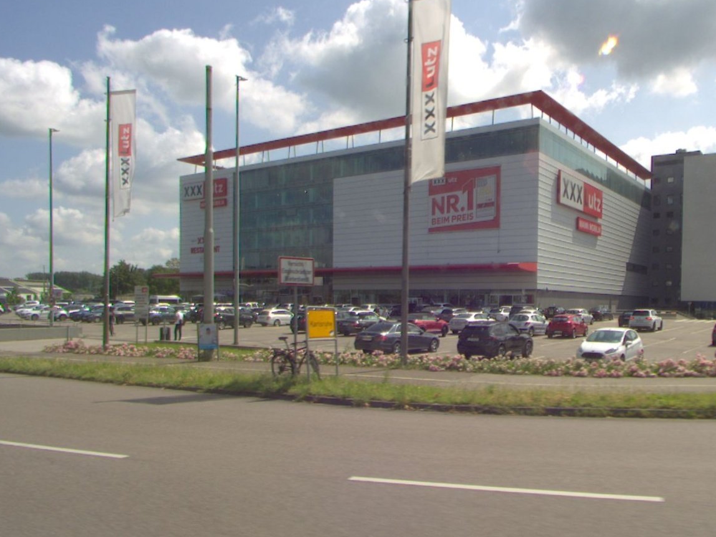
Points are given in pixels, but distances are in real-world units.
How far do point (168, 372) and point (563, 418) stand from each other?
11.2 m

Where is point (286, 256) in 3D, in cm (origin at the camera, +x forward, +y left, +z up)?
(1406, 152, 24)

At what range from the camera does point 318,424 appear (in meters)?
9.06

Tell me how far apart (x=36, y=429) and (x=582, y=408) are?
8.10 m

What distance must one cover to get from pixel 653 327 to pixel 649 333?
1964 millimetres

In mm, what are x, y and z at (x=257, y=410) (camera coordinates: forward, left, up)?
(10877, 1711, -2385)

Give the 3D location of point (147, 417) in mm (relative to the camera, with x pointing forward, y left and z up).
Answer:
(10126, 3278, -2295)

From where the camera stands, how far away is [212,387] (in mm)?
14474

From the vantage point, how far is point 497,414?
9.67 metres

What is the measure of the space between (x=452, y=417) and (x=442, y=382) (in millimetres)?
4072

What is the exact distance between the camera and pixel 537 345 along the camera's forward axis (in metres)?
32.0

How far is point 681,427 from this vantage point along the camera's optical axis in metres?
7.78

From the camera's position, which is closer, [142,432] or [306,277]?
[142,432]

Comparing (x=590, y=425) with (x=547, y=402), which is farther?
(x=547, y=402)

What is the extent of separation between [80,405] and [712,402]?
431 inches

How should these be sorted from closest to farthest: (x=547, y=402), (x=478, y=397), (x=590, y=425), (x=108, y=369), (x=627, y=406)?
(x=590, y=425) < (x=627, y=406) < (x=547, y=402) < (x=478, y=397) < (x=108, y=369)

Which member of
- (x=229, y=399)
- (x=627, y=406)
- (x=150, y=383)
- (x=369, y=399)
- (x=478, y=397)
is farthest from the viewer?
(x=150, y=383)

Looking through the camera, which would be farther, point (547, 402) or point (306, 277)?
point (306, 277)

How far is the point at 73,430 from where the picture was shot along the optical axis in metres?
8.98

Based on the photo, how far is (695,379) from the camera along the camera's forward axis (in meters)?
12.2

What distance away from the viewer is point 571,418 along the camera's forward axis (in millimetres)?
9014

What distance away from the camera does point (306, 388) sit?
41.8ft

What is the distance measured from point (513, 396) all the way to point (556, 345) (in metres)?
23.0
